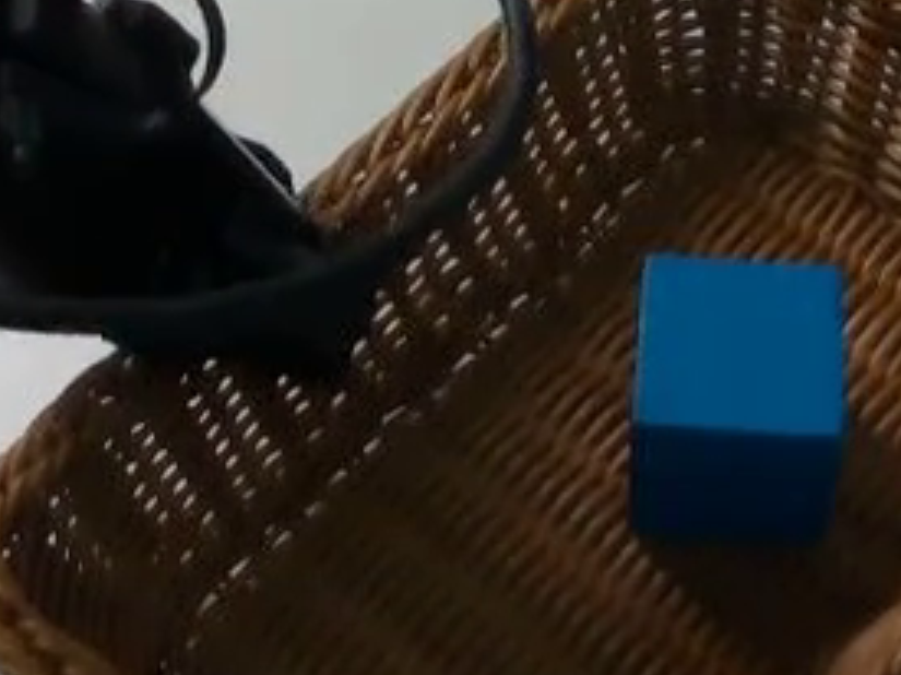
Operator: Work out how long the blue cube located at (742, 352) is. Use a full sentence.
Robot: From one end to the other, the blue cube located at (742, 352) is roughly 70 mm.
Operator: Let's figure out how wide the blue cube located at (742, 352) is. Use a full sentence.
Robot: A grasp on the blue cube located at (742, 352) requires a jaw opening of about 49 mm.
